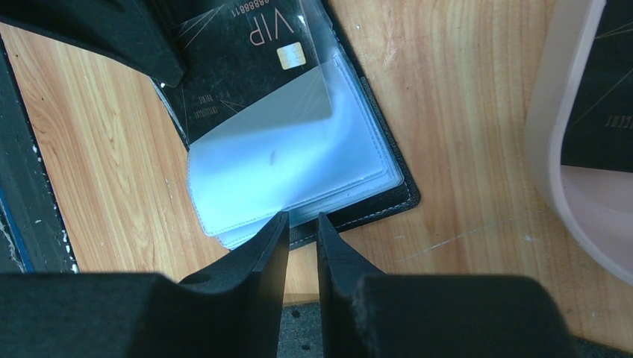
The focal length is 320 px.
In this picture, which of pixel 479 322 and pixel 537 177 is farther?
pixel 537 177

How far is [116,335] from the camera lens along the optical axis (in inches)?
1.20

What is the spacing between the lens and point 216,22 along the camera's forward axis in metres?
0.137

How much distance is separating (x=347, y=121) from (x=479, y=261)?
0.257 ft

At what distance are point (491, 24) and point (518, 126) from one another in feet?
0.122

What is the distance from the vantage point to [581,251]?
0.116 m

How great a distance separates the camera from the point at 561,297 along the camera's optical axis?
121mm

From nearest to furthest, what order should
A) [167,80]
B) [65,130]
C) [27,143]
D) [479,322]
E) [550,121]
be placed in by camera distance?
[479,322], [550,121], [167,80], [65,130], [27,143]

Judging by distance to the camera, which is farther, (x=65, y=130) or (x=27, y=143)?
(x=27, y=143)

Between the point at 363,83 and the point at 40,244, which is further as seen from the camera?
the point at 40,244

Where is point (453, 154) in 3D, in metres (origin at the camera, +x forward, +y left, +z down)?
(0.126, -0.055, -0.009)

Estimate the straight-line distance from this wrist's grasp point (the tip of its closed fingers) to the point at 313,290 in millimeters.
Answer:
42

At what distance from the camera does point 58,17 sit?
122 mm

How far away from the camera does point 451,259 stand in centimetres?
13.4

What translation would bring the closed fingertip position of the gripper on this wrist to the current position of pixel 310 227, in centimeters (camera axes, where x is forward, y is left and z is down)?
(0.2, -0.5, 0.4)

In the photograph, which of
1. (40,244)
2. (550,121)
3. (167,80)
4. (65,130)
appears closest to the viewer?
(550,121)

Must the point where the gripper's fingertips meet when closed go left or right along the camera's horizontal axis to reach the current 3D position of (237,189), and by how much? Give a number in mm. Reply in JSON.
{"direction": "left", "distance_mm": 30}

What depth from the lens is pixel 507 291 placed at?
0.106ft

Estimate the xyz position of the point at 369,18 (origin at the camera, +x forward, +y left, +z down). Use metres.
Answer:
(0.127, -0.022, -0.063)

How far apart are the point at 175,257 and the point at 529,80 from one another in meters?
0.204

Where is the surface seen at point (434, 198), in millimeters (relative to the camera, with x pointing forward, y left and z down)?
(132, -50, 9)

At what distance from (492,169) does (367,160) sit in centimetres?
4.7

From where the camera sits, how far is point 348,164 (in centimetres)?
13.3

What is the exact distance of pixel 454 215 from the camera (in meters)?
0.130

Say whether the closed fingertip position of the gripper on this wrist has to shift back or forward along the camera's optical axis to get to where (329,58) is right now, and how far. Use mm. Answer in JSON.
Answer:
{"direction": "back", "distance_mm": 21}

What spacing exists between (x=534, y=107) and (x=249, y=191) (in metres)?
0.114

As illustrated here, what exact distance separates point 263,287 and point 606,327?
0.128m
